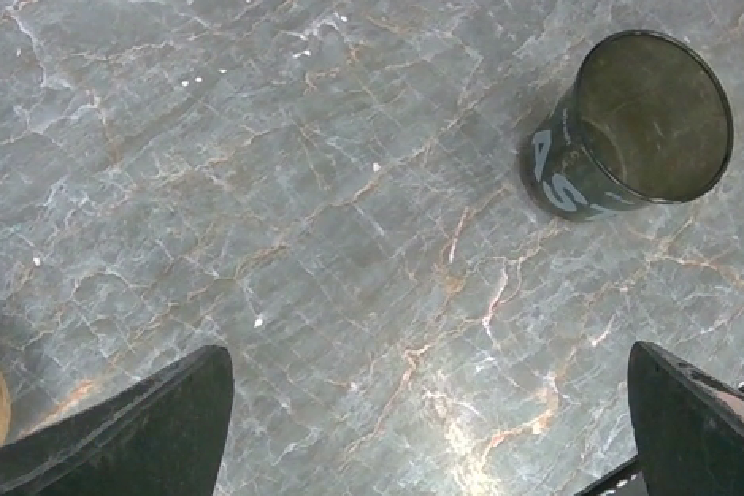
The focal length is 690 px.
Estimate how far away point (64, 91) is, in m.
0.340
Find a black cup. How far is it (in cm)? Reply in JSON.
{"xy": [628, 149], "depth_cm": 40.6}
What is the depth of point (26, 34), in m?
0.339
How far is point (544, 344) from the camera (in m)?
0.392
